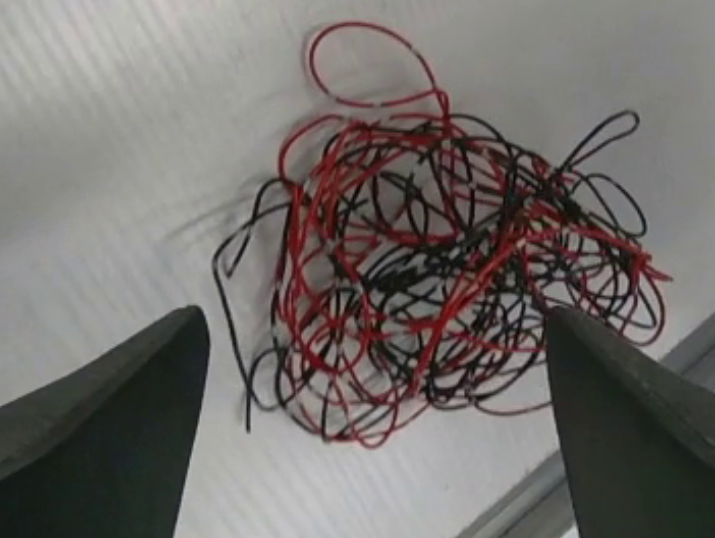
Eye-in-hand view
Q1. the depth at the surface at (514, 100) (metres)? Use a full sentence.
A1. From where the picture was taken, the surface at (514, 100) is about 0.278 m away.

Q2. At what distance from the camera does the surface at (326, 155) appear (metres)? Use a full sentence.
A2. Along the camera's viewing axis, the surface at (326, 155) is 0.247 m out.

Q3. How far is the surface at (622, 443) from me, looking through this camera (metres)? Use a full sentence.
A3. The surface at (622, 443) is at a depth of 0.103 m.

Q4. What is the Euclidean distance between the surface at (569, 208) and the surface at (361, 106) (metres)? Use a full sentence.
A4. The Euclidean distance from the surface at (569, 208) to the surface at (361, 106) measures 0.079 m.

